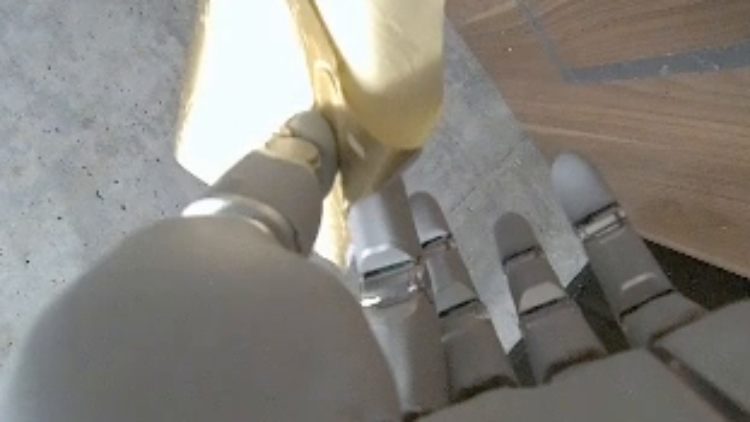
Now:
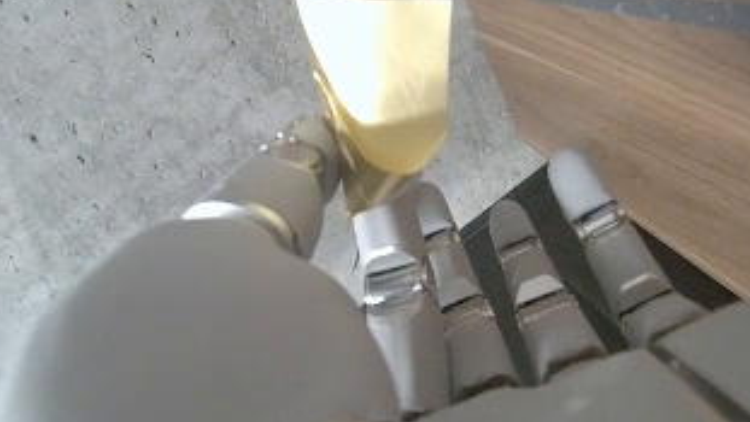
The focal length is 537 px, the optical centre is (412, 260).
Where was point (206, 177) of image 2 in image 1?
hidden
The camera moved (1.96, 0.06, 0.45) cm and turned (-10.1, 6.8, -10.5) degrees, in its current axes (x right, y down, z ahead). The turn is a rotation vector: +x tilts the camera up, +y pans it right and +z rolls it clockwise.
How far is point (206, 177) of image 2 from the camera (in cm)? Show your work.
In image 1: hidden, so can't triangulate
Depth ≈ 78.5 cm
